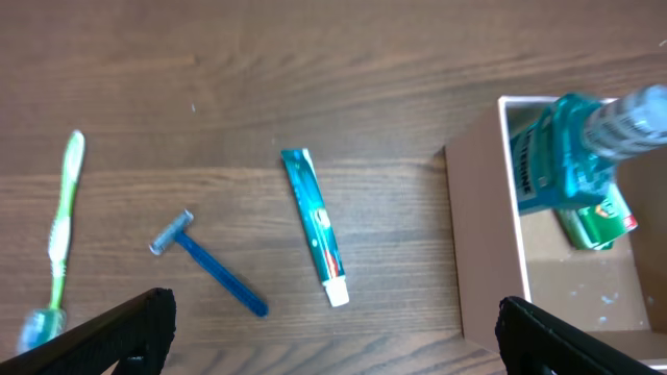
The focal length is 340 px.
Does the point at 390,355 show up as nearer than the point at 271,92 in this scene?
Yes

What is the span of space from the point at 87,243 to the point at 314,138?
224 millimetres

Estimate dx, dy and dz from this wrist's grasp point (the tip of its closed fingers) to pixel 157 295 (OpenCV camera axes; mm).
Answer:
(-45, -6, -8)

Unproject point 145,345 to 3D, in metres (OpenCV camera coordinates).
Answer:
(-0.046, 0.038, 0.082)

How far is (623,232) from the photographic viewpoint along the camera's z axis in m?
0.301

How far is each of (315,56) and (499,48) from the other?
208mm

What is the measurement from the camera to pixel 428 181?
334 mm

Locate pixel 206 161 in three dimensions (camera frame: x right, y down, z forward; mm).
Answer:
(-121, -25, 321)

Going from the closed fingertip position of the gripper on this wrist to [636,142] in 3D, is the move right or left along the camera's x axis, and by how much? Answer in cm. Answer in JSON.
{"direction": "right", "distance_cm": 15.9}

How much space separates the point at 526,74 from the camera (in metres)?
0.372

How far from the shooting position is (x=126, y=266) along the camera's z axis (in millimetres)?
293

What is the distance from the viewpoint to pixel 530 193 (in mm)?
244

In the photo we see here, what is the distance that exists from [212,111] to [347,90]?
138mm

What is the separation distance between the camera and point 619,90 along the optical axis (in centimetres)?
37.7

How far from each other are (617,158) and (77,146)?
0.421 m

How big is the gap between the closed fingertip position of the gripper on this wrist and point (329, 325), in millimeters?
218

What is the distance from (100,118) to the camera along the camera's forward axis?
322 mm

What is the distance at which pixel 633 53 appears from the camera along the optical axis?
1.280ft

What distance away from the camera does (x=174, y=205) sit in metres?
0.309

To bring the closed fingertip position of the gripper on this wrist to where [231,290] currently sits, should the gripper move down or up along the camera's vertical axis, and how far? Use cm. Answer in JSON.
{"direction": "down", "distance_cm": 5.3}

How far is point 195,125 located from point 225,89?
4.8 cm

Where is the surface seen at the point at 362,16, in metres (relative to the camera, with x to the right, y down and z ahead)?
(0.030, -0.191, 0.373)

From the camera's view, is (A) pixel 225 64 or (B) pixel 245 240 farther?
(A) pixel 225 64

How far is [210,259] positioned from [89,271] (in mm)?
104
